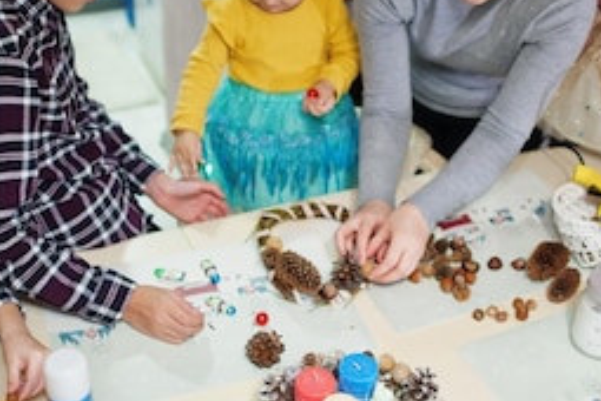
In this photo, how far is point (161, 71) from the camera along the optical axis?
11.2 feet

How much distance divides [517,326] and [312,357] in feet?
1.06

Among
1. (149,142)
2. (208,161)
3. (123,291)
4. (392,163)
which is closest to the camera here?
(123,291)

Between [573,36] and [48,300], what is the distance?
0.91 metres

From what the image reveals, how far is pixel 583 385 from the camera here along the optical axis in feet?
4.47

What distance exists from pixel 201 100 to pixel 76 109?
0.30m

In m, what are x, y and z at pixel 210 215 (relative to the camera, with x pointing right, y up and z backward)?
(-0.15, -0.03, -1.74)

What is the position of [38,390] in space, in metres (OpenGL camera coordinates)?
(-0.33, -0.24, -1.31)

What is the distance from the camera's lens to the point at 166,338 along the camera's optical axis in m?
1.39

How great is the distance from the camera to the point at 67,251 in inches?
56.4

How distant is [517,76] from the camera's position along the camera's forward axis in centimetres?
167

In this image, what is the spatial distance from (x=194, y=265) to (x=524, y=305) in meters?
0.49

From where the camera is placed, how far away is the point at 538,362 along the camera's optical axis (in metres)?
1.39

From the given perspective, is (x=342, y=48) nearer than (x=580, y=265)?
No

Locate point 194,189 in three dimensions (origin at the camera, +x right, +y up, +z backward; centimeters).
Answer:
(-18, 2, -174)

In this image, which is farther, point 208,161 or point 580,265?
point 208,161

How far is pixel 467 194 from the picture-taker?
5.41 feet

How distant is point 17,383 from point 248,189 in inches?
30.3

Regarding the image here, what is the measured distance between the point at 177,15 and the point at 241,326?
1.62 metres

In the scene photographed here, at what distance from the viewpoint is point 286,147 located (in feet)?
6.28

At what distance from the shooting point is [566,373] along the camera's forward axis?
1.38 meters

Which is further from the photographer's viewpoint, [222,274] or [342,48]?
[342,48]

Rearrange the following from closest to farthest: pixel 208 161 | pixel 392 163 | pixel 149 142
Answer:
pixel 392 163 → pixel 208 161 → pixel 149 142
